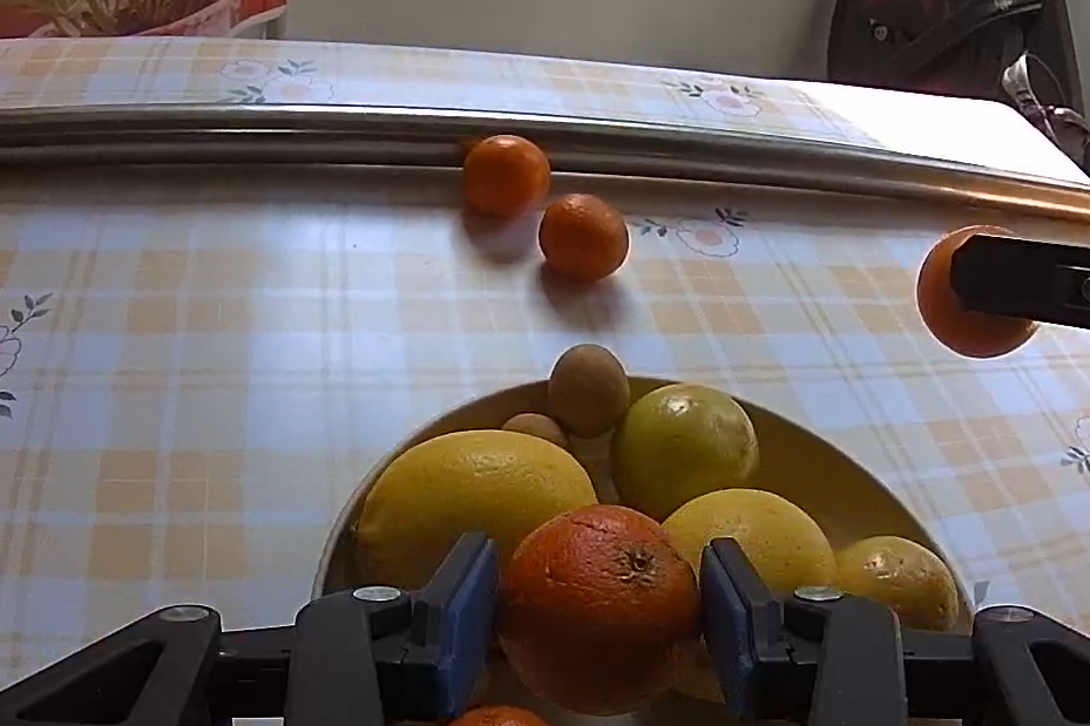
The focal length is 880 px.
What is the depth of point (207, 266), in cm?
32.6
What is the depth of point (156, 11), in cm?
94.9
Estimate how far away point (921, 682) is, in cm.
9.5
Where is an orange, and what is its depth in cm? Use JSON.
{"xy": [600, 605], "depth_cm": 12.9}
